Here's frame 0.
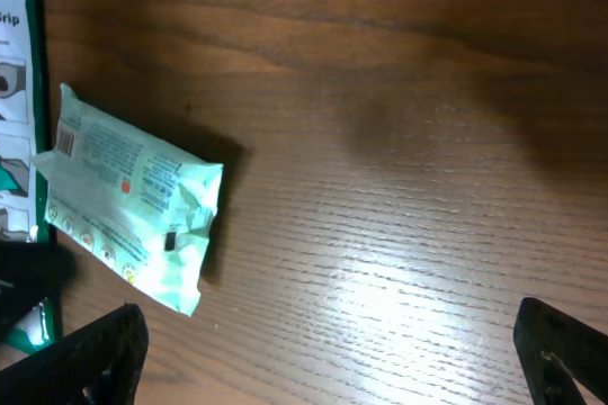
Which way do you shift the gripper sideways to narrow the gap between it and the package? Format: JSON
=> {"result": "left"}
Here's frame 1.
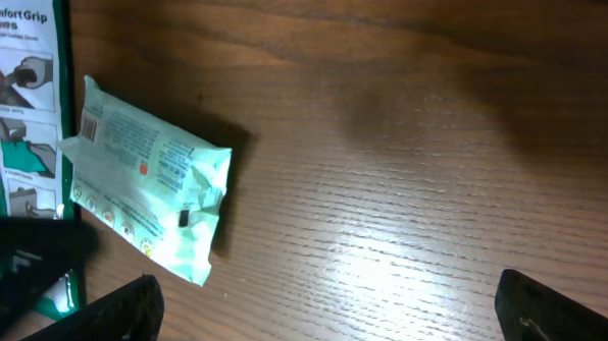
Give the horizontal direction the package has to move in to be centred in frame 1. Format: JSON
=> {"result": "right"}
